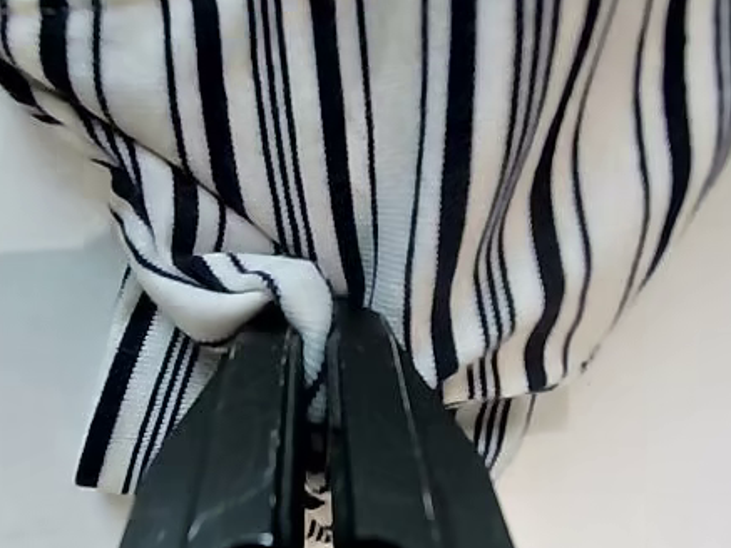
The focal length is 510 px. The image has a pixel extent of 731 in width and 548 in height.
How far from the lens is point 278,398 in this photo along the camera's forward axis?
66 mm

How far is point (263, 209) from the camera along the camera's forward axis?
89 millimetres

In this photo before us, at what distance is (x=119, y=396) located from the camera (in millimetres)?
96

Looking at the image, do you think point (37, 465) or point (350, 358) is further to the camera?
point (37, 465)

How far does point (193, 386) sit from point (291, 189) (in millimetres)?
42

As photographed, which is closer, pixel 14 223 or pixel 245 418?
pixel 245 418

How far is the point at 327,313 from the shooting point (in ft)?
0.271

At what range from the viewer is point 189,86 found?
8.0 cm

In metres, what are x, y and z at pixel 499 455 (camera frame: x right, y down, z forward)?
(0.029, 0.040, 0.115)

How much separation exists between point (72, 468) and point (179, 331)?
3.8 cm

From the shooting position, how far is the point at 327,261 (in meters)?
0.091

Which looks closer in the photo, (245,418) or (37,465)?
(245,418)

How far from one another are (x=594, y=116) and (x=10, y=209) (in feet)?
0.343

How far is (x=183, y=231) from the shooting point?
0.088 metres

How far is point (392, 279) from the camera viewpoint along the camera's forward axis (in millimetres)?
92

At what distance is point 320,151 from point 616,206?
5.5 cm

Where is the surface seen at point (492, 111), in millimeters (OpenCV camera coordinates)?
(20, -26, 83)

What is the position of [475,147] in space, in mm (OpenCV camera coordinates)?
(18, -21, 86)

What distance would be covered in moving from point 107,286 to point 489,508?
2.94 inches

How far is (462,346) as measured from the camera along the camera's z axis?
0.099m
